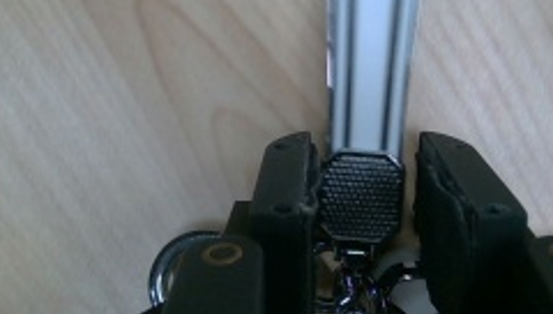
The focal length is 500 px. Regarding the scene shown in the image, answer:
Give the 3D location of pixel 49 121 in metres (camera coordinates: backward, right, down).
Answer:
(-0.115, -0.050, -0.008)

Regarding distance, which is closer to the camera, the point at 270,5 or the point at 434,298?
the point at 434,298

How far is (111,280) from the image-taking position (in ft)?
0.39

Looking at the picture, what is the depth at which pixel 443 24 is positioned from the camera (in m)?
0.10

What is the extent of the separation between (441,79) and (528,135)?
2.3cm

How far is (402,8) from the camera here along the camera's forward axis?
0.269ft

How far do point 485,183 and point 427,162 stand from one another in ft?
0.04

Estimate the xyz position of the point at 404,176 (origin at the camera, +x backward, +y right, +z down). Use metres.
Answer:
(-0.088, 0.023, 0.004)

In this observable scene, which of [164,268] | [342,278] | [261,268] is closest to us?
[261,268]

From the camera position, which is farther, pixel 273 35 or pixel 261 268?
pixel 273 35

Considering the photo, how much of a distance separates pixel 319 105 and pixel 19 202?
2.83 inches

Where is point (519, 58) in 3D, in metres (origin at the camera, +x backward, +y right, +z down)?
(-0.102, 0.052, -0.021)

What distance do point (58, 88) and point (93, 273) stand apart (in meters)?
0.04

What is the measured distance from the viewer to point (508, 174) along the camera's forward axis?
0.10 m

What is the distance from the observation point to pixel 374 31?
0.273 feet

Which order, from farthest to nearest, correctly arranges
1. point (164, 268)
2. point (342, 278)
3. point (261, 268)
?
point (164, 268) → point (342, 278) → point (261, 268)

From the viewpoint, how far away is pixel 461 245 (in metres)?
0.07

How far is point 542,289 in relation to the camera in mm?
61

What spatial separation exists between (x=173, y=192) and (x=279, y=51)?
0.04 metres

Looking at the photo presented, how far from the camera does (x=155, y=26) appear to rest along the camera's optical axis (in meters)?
0.11

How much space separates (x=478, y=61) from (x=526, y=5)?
0.01 metres

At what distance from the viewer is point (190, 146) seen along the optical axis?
11.2cm

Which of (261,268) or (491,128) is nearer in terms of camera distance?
(261,268)
